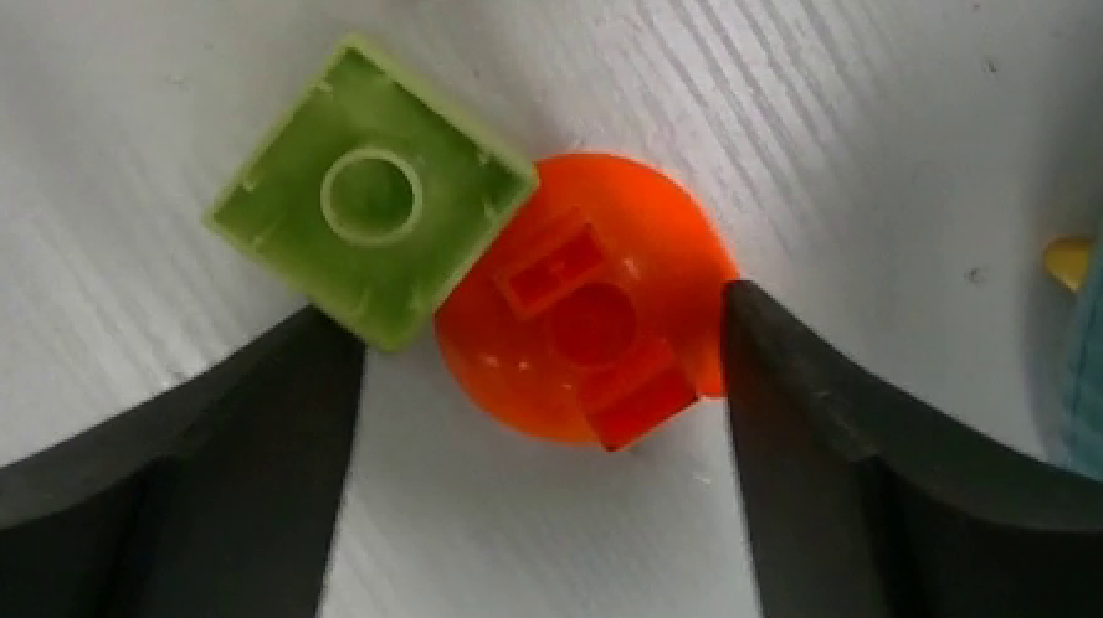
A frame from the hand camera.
- Locate a small lime brick and estimate the distance from the camera (cm). Not visible? Then just say "null".
- 376,192, 13.1 cm
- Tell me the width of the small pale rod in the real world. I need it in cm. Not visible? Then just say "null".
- null
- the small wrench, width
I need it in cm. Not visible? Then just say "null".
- null
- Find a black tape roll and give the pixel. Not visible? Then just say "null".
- null
